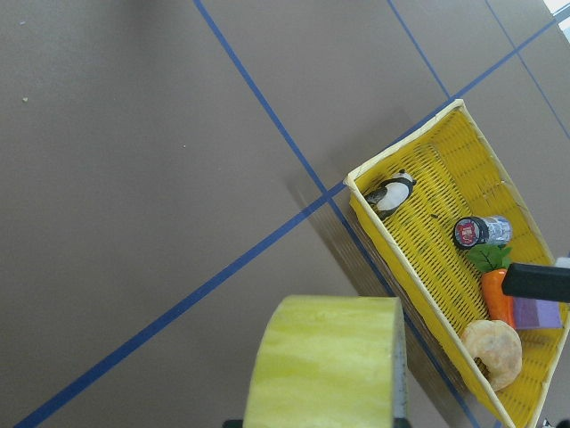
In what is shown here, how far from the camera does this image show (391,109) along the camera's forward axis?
2.149 feet

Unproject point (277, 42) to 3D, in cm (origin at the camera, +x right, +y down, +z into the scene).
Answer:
(-1.0, -23.6, 56.2)

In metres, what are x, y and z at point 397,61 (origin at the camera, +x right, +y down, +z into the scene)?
(0.192, -0.264, 0.705)

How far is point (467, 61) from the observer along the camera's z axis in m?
0.84

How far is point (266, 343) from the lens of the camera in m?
0.16

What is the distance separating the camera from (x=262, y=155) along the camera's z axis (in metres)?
0.49

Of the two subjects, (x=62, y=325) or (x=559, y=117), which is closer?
(x=62, y=325)

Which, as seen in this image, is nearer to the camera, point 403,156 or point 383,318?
point 383,318

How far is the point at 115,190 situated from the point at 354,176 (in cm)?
25.3

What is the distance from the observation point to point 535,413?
51.9cm

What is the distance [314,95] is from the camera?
22.46 inches

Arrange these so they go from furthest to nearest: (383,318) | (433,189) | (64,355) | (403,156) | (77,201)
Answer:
1. (433,189)
2. (403,156)
3. (77,201)
4. (64,355)
5. (383,318)

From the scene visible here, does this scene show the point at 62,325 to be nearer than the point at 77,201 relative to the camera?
Yes

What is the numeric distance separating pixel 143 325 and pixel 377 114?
45.3cm

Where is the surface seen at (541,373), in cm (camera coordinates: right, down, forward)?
(35.2, 21.6, 56.4)

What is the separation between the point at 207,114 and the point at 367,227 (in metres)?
0.23

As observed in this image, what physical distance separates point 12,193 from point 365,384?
33.2 centimetres

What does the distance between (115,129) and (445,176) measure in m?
0.50

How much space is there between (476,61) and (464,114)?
311 millimetres

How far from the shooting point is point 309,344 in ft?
0.51

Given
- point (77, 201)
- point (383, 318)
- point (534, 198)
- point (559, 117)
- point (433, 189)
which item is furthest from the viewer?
point (559, 117)

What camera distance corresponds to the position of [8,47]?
0.37 meters

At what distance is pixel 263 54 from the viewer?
0.54m
